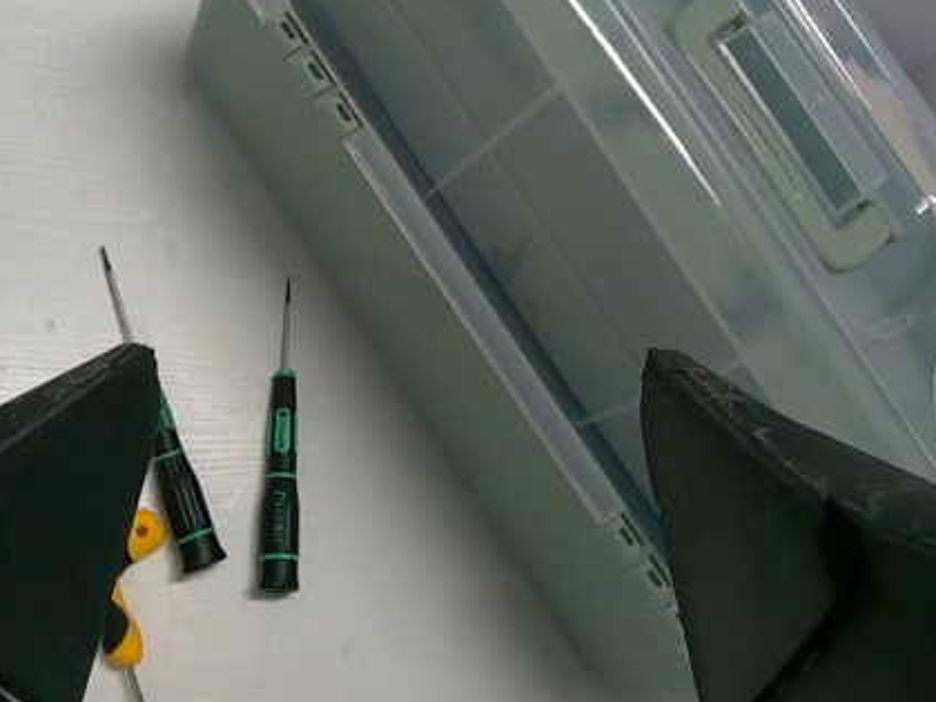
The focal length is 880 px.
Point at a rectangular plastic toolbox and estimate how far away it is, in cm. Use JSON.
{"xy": [366, 284], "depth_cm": 41.9}
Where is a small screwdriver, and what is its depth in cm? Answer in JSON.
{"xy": [275, 495], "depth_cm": 38.1}
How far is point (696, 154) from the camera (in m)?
0.308
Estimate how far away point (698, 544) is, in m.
0.116
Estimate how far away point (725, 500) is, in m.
0.106
